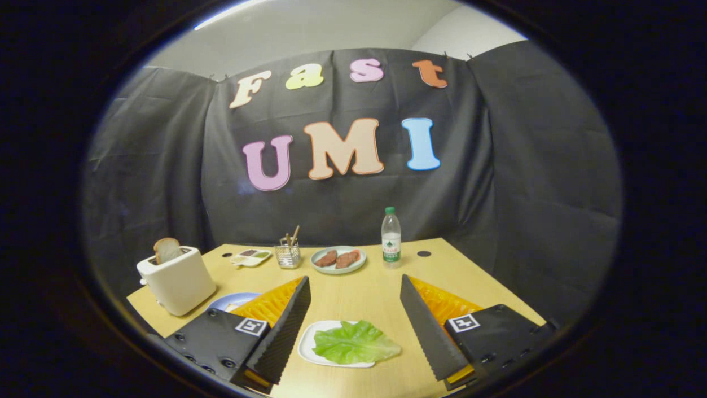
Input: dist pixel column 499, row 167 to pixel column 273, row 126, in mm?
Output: Estimated: 1281mm.
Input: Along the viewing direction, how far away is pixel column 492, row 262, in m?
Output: 0.822m, roughly.
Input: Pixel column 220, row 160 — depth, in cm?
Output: The depth is 90.1cm.
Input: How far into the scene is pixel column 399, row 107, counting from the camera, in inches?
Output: 33.7in or so.
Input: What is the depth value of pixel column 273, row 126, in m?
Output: I'd say 0.893m.
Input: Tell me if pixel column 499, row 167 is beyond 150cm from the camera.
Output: No.
